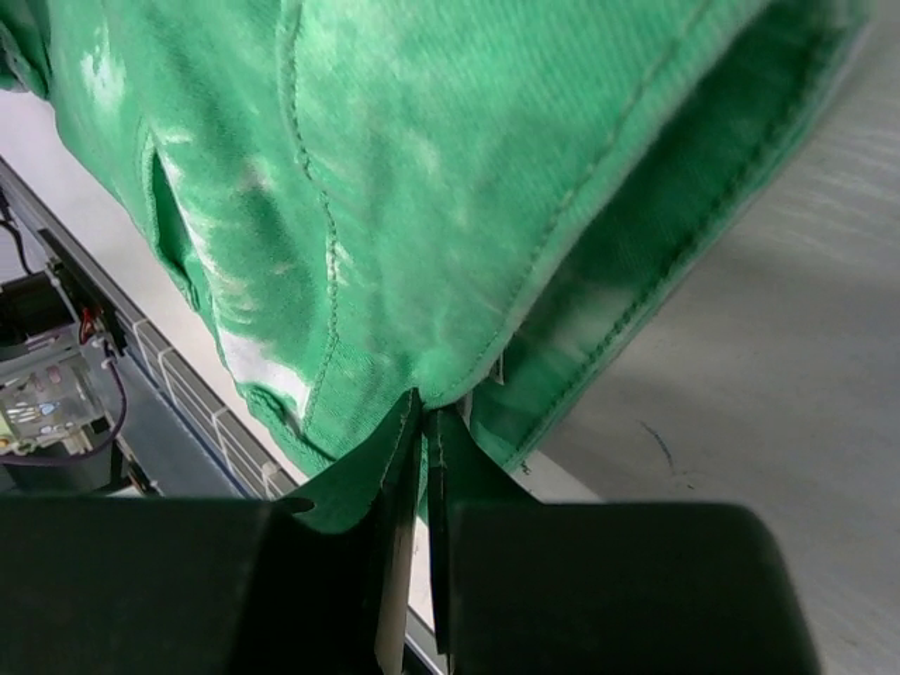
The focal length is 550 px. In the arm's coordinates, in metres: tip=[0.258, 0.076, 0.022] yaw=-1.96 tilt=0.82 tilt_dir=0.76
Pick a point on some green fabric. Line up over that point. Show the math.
Green fabric: at (388, 193)
Where the gripper would land: (458, 387)
Error right in the picture ≈ 0.005 m (measured parallel to the ground, though from here the point appears left of the landing spot)
Error up in the picture ≈ 0.064 m
Picture right, in the arm's axes = (cos(yaw), sin(yaw)) = (cos(-1.96), sin(-1.96)) = (-0.379, -0.925)
Picture up, in the arm's axes = (-sin(yaw), cos(yaw)) = (0.925, -0.379)
Move = error right × picture right + error up × picture up = 0.005 × (-0.379, -0.925) + 0.064 × (0.925, -0.379) = (0.057, -0.029) m
New position = tip + move = (0.258, 0.076) + (0.057, -0.029) = (0.315, 0.047) m
Length of the move = √(0.057² + (-0.029)²) = 0.064 m
Lined up before the move (within 0.02 m)? 0.064 ≥ 0.02, so no
